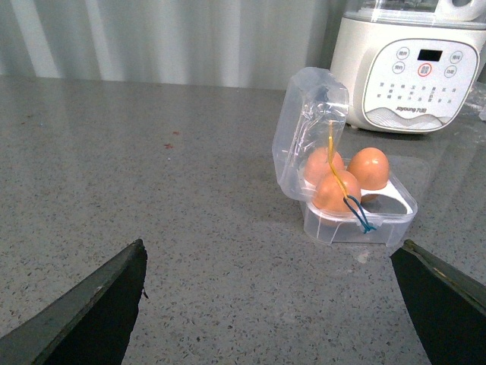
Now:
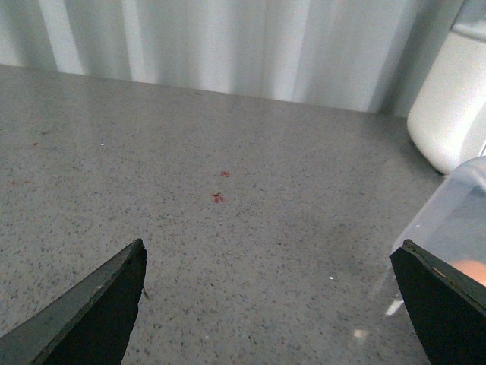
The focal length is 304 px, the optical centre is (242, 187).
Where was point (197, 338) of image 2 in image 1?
[143, 216]
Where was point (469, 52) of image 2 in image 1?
[350, 31]
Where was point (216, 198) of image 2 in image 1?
[165, 149]
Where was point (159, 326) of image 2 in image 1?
[118, 212]
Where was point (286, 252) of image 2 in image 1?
[214, 175]
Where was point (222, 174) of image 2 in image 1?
[172, 135]
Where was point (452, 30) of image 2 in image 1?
[343, 16]
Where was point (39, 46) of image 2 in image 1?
[17, 54]
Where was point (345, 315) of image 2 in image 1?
[248, 203]
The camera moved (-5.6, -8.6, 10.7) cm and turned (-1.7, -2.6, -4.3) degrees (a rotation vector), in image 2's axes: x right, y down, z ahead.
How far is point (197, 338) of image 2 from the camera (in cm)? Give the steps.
Match in image 1: (143, 216)
Lens distortion: small
Without the rotation = (143, 216) rotated by (1.7, 2.6, 4.3) degrees = (157, 200)
Shift in y = 200 − 338 = -138 px
Pixels from centre = 200 − 187 = 13 px
Depth = (focal length × move down − pixels from centre × move ahead) / shift = (304 × (-8.6) − 13 × 10.7) / (-138) = (-2614.4 − 139.1) / (-138) = -2753.5 / (-138) = 20.0 cm
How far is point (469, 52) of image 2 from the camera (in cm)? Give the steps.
Match in image 1: (350, 31)
Lens distortion: small
Without the rotation = (350, 31) rotated by (1.7, 2.6, 4.3) degrees = (380, 26)
Shift in x = 380 − 469 = -89 px
Pixels from centre = 380 − 242 = 138 px
Depth = (focal length × move right − pixels from centre × move ahead) / shift = (304 × (-5.6) − 138 × 10.7) / (-89) = (-1702.4 − 1476.6) / (-89) = -3179 / (-89) = 35.7 cm
